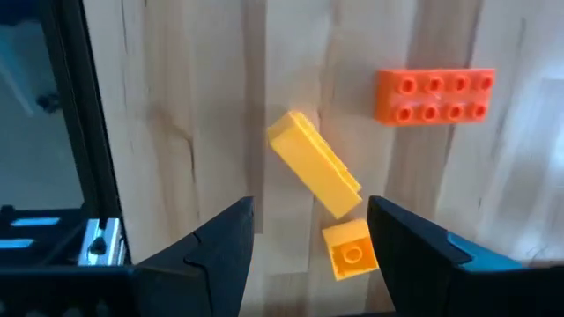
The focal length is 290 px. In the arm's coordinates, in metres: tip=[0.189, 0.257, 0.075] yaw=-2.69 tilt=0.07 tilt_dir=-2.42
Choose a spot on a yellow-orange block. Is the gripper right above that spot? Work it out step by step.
Yellow-orange block: pixel (298, 144)
Spot straight below the gripper: (299, 158)
Error right in the image ~ -0.001 m
Error up in the image ~ 0.008 m
Image right, in the arm's axes = (cos(yaw), sin(yaw)) = (cos(-2.69), sin(-2.69)) = (-0.900, -0.436)
Image up, in the arm's axes = (-sin(yaw), cos(yaw)) = (0.436, -0.900)
Move = error right * image right + error up * image up = -0.001 * (-0.900, -0.436) + 0.008 * (0.436, -0.900) = (0.004, -0.007) m
New position = tip + move = (0.189, 0.257) + (0.004, -0.007) = (0.193, 0.250) m
Distance to move = sqrt(0.004**2 + (-0.007)**2) = 0.008 m
Lined up (within 0.02 m)? 0.008 < 0.02, so yes
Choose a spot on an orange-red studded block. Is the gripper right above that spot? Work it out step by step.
Orange-red studded block: pixel (435, 96)
Spot straight below the gripper: (299, 158)
Error right in the image ~ 0.080 m
Error up in the image ~ 0.034 m
Image right, in the arm's axes = (cos(yaw), sin(yaw)) = (cos(-2.69), sin(-2.69)) = (-0.900, -0.436)
Image up, in the arm's axes = (-sin(yaw), cos(yaw)) = (0.436, -0.900)
Move = error right * image right + error up * image up = 0.080 * (-0.900, -0.436) + 0.034 * (0.436, -0.900) = (-0.057, -0.065) m
New position = tip + move = (0.189, 0.257) + (-0.057, -0.065) = (0.132, 0.192) m
Distance to move = sqrt((-0.057)**2 + (-0.065)**2) = 0.086 m
Lined up (within 0.02 m)? 0.086 >= 0.02, so no
